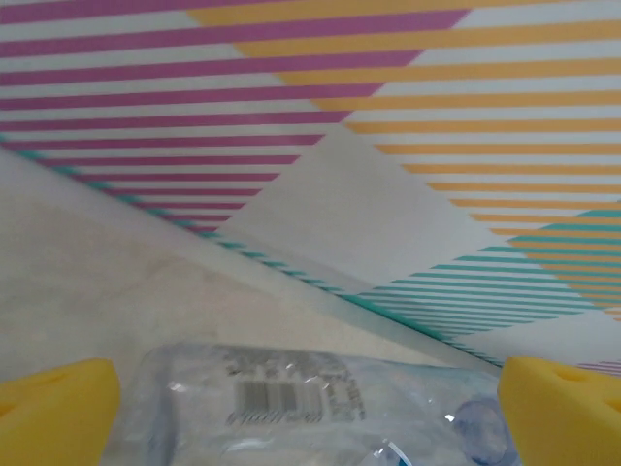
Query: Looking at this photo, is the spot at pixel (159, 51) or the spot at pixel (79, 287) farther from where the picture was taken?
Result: the spot at pixel (79, 287)
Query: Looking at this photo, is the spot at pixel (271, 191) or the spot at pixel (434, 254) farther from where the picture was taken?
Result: the spot at pixel (434, 254)
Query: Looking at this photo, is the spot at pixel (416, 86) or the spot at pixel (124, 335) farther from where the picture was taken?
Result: the spot at pixel (124, 335)
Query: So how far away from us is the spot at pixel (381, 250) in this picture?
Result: about 16.8 centimetres
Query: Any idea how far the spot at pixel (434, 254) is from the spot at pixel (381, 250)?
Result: about 2.3 centimetres
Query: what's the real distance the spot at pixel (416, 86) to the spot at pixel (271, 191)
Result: about 6.5 centimetres
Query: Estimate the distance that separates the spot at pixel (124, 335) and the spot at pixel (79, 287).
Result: about 2.1 centimetres
